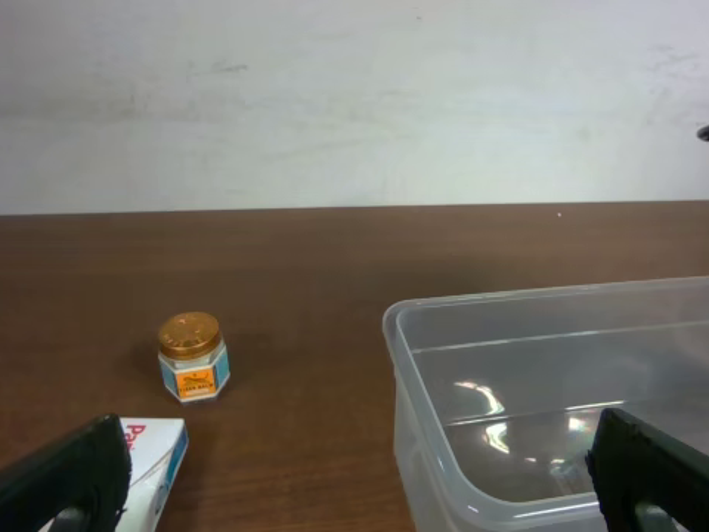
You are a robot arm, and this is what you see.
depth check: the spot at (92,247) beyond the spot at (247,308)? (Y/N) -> Y.
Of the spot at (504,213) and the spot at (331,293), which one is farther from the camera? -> The spot at (504,213) sits farther back.
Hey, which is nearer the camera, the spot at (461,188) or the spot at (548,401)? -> The spot at (548,401) is closest.
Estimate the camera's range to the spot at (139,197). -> Depth: 0.591 meters.
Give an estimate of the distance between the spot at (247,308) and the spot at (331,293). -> roughly 0.078 meters
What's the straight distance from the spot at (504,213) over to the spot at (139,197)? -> Approximately 0.464 meters.
